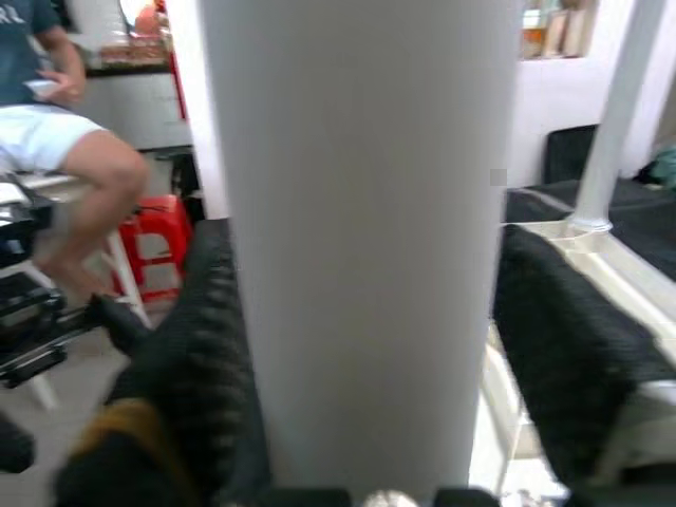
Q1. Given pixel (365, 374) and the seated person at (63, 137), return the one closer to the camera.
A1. Pixel (365, 374)

